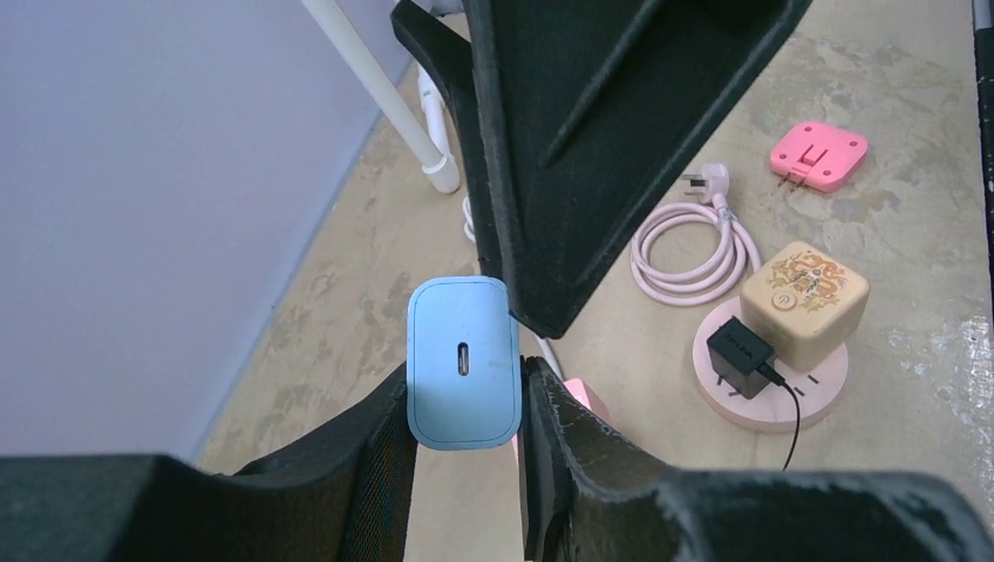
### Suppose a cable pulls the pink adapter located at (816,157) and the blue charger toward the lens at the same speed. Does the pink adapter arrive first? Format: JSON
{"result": "no"}

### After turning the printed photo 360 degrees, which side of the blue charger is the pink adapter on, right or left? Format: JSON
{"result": "right"}

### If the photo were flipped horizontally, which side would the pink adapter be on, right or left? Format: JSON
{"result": "left"}

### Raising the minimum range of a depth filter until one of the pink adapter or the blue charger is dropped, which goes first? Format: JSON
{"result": "the blue charger"}

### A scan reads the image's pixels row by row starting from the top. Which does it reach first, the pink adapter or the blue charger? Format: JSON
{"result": "the pink adapter"}

